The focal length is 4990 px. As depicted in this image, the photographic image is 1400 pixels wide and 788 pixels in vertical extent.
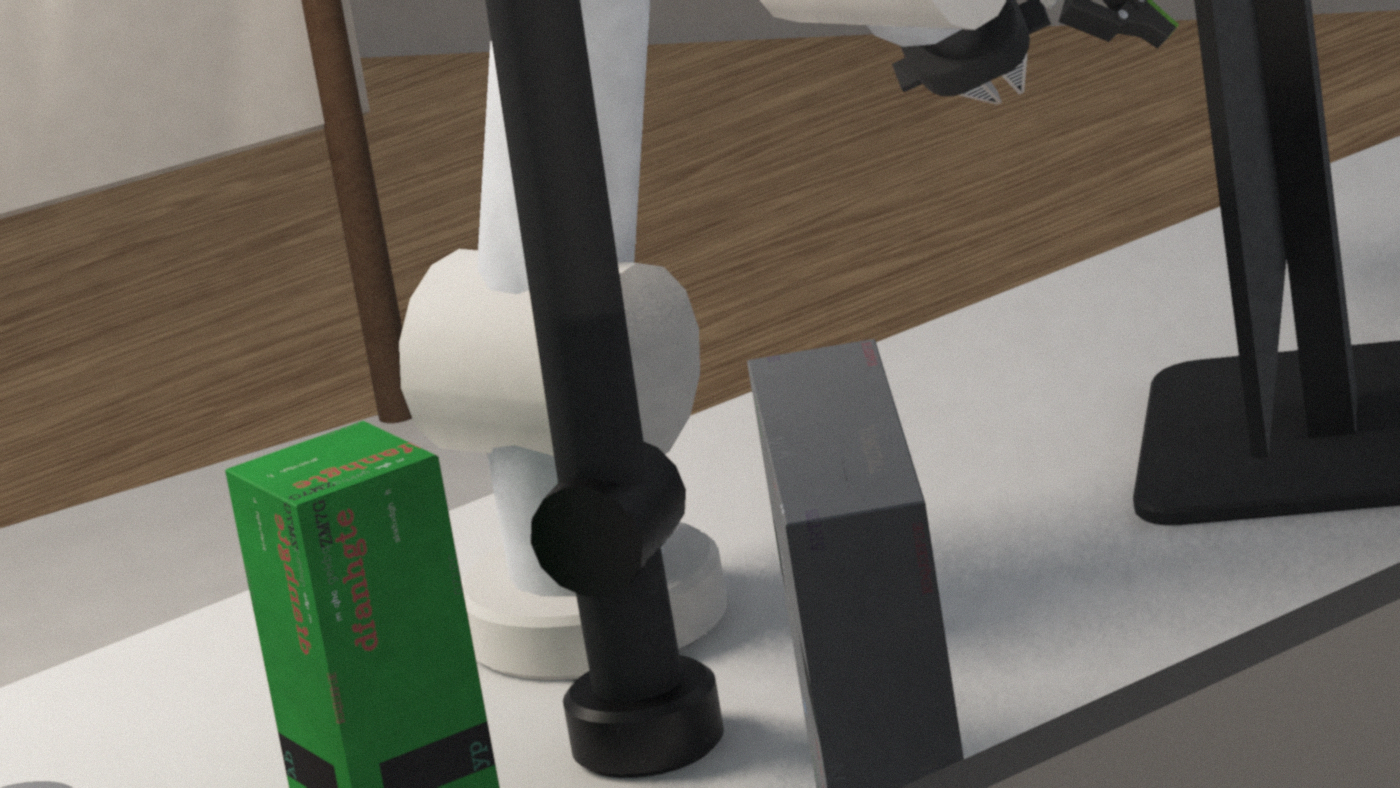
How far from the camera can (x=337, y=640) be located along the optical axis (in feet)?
7.452

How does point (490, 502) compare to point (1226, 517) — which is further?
point (490, 502)

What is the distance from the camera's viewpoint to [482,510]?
9.060 feet

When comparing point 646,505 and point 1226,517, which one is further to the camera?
point 1226,517

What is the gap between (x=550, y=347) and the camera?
2.336m

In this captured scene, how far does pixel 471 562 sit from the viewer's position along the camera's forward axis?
8.828ft

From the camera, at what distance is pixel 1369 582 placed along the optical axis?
145.7cm

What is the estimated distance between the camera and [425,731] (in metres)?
2.307

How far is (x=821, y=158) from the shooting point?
17.851ft

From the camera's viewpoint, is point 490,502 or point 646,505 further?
point 490,502

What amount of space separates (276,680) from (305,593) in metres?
0.079

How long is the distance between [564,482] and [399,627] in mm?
124

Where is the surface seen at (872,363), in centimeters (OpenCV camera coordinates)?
(7.1, -1.2, 203.9)

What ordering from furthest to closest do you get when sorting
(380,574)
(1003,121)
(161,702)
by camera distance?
(1003,121) → (161,702) → (380,574)

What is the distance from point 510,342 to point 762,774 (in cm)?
26.2

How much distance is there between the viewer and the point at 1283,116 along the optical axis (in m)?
2.582

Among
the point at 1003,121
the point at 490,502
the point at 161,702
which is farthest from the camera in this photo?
the point at 1003,121

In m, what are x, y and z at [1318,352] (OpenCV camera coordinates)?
(0.326, -0.022, 2.626)

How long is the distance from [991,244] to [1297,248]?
247.7cm

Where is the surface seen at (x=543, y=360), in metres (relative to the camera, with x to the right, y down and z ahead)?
(-0.074, -0.016, 2.345)

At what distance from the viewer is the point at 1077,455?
2.700 m

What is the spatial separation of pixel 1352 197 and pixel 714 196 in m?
2.377

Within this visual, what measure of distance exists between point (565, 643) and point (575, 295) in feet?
0.834
